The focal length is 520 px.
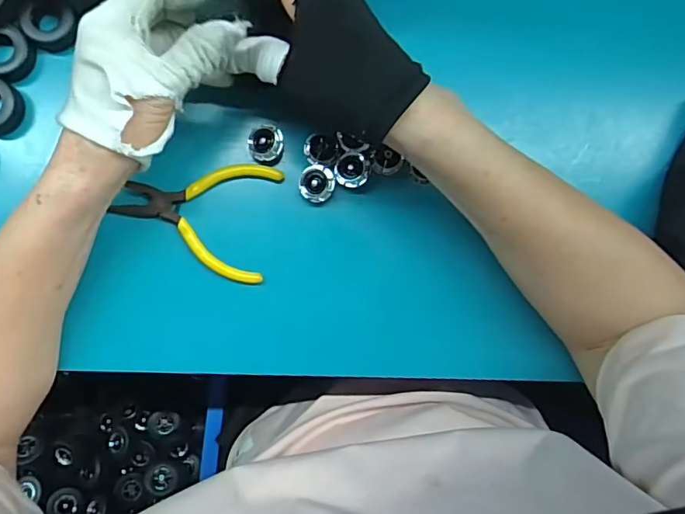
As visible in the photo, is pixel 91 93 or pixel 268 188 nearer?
pixel 91 93

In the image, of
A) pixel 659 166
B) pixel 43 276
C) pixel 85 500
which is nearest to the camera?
pixel 43 276

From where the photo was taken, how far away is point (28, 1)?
33.9cm

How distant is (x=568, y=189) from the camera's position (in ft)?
0.97

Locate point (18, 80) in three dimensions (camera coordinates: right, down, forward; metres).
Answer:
(-0.225, -0.123, 0.347)

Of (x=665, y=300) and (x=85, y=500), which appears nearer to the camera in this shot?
(x=665, y=300)

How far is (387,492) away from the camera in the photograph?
32.3cm

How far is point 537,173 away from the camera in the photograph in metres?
0.30

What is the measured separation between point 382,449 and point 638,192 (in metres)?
0.26

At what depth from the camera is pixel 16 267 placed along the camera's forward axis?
28.1cm

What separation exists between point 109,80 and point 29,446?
1.482ft

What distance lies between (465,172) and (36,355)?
0.28 meters

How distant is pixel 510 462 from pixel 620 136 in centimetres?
24.2

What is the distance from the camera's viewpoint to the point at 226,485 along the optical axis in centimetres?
33.6

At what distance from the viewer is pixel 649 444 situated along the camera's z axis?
0.26 metres

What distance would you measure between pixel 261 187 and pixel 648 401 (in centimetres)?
26.4

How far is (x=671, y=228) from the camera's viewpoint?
42.6 cm

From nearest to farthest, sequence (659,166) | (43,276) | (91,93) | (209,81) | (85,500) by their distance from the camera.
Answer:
1. (91,93)
2. (43,276)
3. (209,81)
4. (659,166)
5. (85,500)

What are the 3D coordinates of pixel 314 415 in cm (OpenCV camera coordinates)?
(-2.4, 13.2, 43.0)

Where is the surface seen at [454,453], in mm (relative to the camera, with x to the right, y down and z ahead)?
(71, 125, 333)

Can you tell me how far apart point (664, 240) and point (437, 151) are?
25.8 centimetres

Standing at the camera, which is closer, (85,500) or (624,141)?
(624,141)

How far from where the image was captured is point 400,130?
0.934ft
